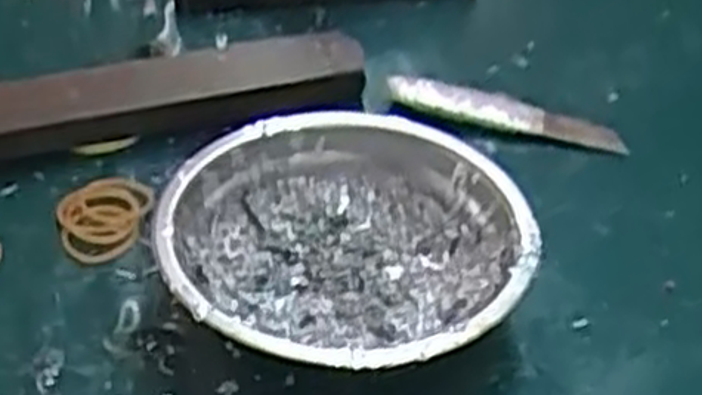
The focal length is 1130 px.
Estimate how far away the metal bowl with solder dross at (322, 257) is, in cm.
40.1
